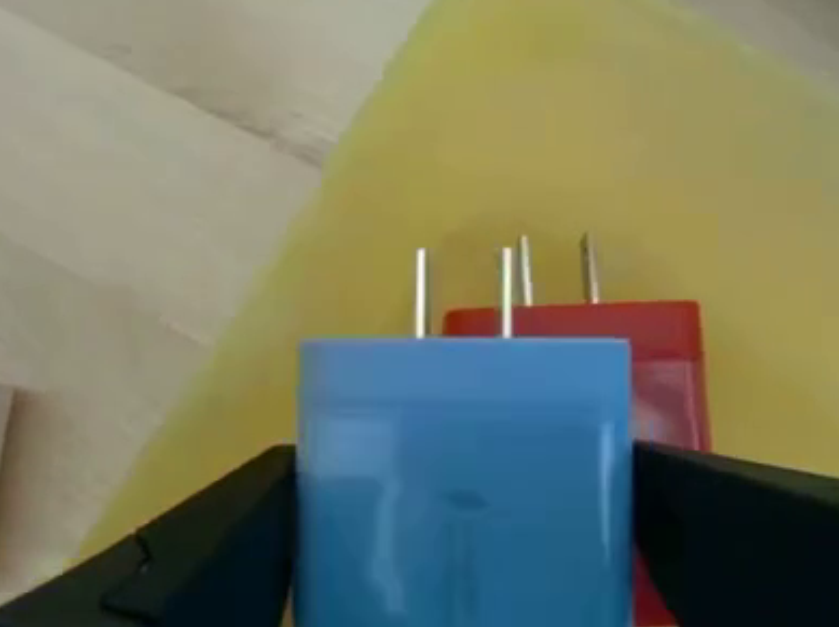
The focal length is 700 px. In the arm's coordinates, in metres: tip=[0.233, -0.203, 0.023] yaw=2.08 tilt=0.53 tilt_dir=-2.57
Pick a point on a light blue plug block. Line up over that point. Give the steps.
Light blue plug block: pixel (460, 509)
Where the gripper would land: (471, 476)
Gap right in the image ≈ -0.002 m
Gap up in the image ≈ -0.004 m
Image right, in the arm's axes = (cos(yaw), sin(yaw)) = (cos(2.08), sin(2.08)) = (-0.487, 0.873)
Image up, in the arm's axes = (-sin(yaw), cos(yaw)) = (-0.873, -0.487)
Move = gap right × image right + gap up × image up = -0.002 × (-0.487, 0.873) + (-0.004) × (-0.873, -0.487) = (0.004, 0.000) m
Target = tip + move = (0.233, -0.203) + (0.004, 0.000) = (0.237, -0.203) m
Distance to move = √(0.004² + 0.000²) = 0.004 m
Lined up to begin with (within 0.02 m)? 0.004 < 0.02, so yes
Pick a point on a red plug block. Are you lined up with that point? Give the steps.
Red plug block: pixel (669, 371)
Where the gripper would land: (471, 476)
Gap right in the image ≈ 0.033 m
Gap up in the image ≈ 0.016 m
Image right, in the arm's axes = (cos(yaw), sin(yaw)) = (cos(2.08), sin(2.08)) = (-0.487, 0.873)
Image up, in the arm's axes = (-sin(yaw), cos(yaw)) = (-0.873, -0.487)
Move = gap right × image right + gap up × image up = 0.033 × (-0.487, 0.873) + 0.016 × (-0.873, -0.487) = (-0.030, 0.021) m
Target = tip + move = (0.233, -0.203) + (-0.030, 0.021) = (0.203, -0.182) m
Distance to move = √((-0.030)² + 0.021²) = 0.037 m
Lined up (within 0.02 m)? 0.037 ≥ 0.02, so no
